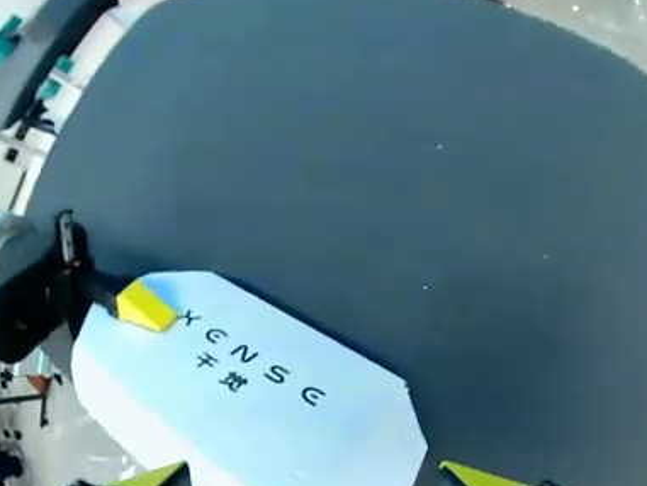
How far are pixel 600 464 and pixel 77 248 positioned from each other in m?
0.489

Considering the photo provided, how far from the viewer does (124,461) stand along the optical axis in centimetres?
115.9

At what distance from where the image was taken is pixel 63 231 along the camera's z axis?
217 mm

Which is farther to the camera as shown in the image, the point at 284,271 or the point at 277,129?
the point at 277,129

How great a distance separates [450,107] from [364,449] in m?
0.322

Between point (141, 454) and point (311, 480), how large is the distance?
0.107m

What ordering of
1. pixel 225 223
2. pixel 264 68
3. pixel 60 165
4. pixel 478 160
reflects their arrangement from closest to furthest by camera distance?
pixel 478 160 → pixel 225 223 → pixel 264 68 → pixel 60 165

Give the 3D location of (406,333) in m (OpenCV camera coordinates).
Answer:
(0.071, 0.074, 0.287)

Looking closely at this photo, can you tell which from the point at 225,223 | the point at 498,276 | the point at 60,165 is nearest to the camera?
the point at 498,276

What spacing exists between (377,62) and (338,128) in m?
0.105

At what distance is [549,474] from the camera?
21.6cm

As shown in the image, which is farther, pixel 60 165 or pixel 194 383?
pixel 60 165

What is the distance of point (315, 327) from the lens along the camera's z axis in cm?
31.0

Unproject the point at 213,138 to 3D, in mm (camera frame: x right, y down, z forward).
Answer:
(-129, -132, 405)

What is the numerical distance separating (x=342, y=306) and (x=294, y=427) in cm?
13.8

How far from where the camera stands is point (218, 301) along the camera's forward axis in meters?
0.281

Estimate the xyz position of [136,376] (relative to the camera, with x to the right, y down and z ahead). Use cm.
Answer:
(-11.6, 7.7, 18.6)

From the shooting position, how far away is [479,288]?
11.05 inches

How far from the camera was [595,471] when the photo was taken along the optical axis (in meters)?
0.202

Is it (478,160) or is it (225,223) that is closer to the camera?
(478,160)

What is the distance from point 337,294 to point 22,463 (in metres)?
2.720

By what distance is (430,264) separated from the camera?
11.71 inches

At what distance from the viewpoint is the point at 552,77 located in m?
0.316
